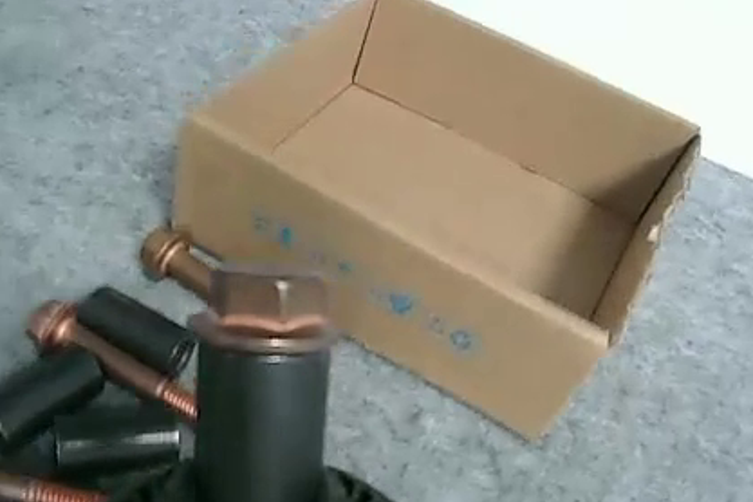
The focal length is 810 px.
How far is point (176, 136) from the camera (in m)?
0.339
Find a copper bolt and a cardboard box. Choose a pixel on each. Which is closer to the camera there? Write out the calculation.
Copper bolt: pixel (165, 255), depth ≈ 27.8 cm
Cardboard box: pixel (483, 194), depth ≈ 35.1 cm
Compare the depths: 27.8 < 35.1
Closer to the camera: copper bolt
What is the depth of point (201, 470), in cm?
11.2
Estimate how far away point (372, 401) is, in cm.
26.8
